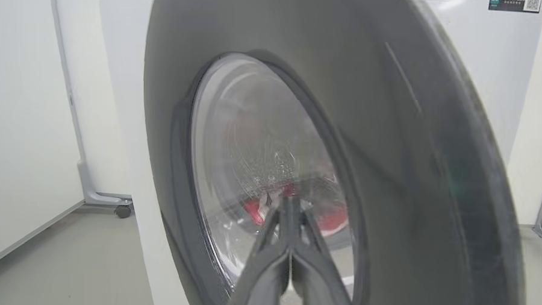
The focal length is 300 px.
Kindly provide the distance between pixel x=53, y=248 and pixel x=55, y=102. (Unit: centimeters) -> 50.6 cm
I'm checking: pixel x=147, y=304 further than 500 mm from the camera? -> yes
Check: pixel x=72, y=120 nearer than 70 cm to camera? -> no
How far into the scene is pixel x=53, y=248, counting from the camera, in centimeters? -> 102.0 cm
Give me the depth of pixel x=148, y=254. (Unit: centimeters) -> 53.0 cm
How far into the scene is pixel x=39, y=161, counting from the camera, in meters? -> 1.024 m
